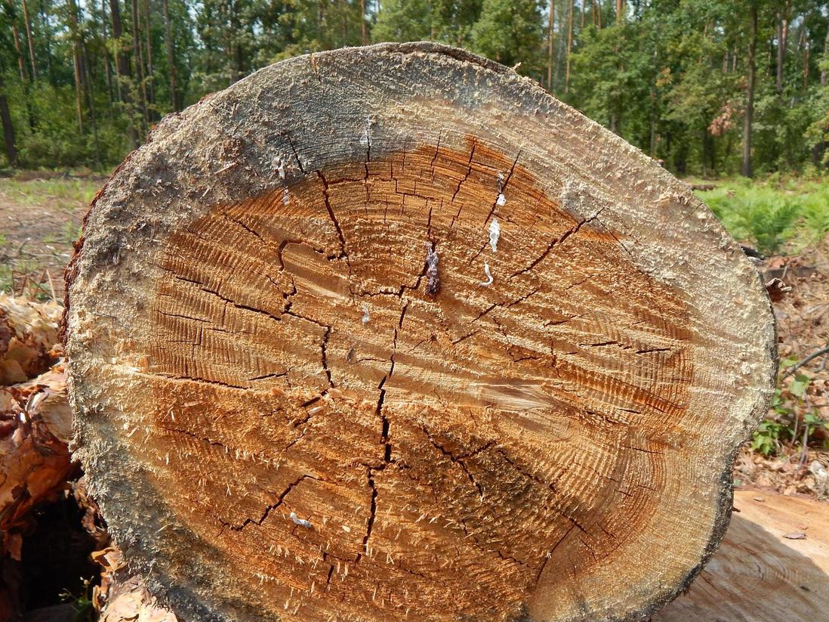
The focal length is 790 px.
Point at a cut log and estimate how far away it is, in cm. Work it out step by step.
Pixel: (407, 369)
Opposite edges: (72, 310), (753, 424)
Span in the image = √((753 - 72)² + (424 - 310)²) = 690 px
Physical span ≈ 41.0 cm
Distance from the camera = focal length · physical span / span in the image = 790 · 41.0 / 690 = 46.9 cm
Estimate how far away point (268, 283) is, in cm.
46.7
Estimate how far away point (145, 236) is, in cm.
45.9
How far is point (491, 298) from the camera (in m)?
0.475
